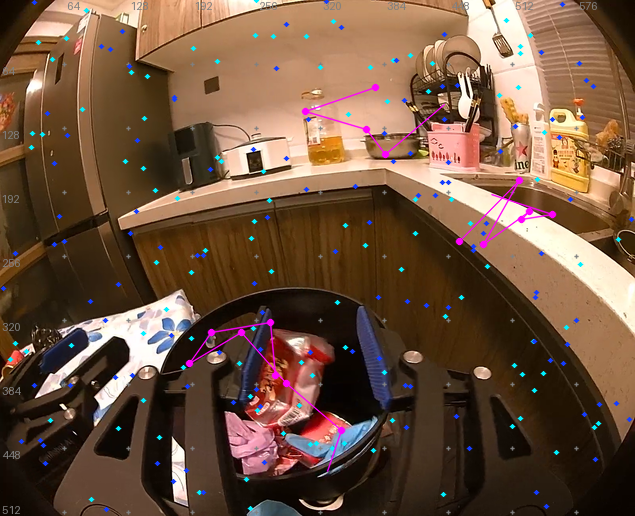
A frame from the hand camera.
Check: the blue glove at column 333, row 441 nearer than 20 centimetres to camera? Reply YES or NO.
NO
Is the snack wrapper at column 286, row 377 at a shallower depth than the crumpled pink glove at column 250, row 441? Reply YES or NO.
NO
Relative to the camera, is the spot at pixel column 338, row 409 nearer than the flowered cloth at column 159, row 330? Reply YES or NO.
YES
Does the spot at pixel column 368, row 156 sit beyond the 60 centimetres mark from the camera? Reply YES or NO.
YES
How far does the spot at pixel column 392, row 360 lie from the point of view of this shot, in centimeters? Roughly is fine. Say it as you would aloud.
Eight centimetres
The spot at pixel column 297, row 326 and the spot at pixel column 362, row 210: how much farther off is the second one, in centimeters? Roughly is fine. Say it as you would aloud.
Forty centimetres
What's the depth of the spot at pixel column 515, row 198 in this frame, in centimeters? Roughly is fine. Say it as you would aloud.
Forty-nine centimetres
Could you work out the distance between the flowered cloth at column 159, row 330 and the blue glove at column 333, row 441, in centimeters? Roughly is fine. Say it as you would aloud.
Thirty-five centimetres
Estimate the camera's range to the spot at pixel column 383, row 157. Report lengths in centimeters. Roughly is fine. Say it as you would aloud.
Ninety-five centimetres
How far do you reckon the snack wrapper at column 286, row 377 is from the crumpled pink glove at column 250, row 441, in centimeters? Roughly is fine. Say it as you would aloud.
Ten centimetres
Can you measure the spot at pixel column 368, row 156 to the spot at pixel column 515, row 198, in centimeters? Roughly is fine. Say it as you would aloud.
Seventy-nine centimetres
